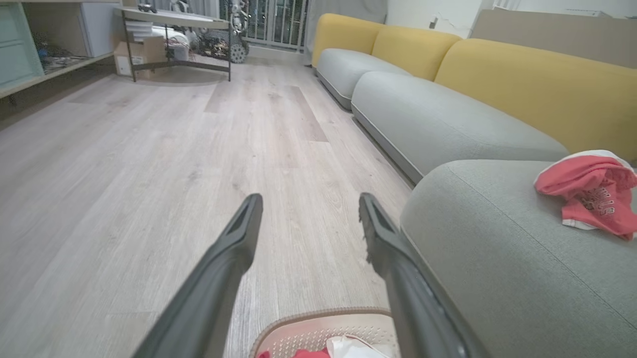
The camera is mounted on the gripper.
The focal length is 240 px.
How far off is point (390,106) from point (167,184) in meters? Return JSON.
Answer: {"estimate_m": 1.10}
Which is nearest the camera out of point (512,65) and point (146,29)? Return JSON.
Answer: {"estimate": "point (512,65)"}
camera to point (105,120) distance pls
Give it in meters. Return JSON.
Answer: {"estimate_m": 1.21}
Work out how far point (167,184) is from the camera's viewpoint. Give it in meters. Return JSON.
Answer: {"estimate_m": 0.88}
